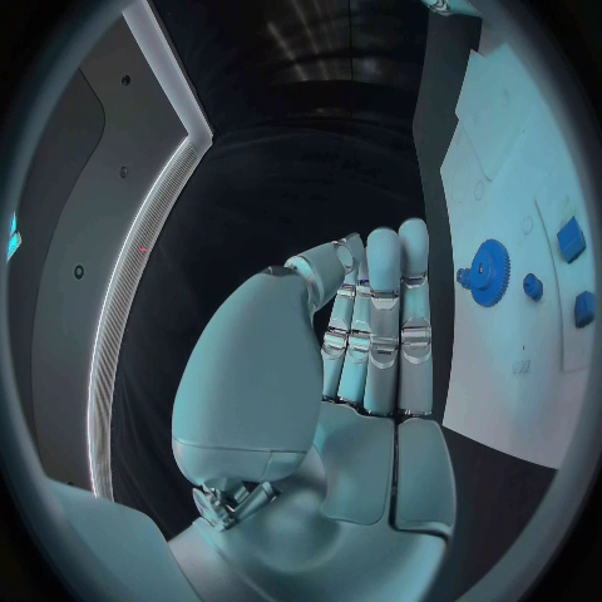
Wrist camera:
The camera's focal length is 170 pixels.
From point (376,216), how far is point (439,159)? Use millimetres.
Roughly 443 millimetres.
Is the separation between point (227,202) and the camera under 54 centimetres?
No.
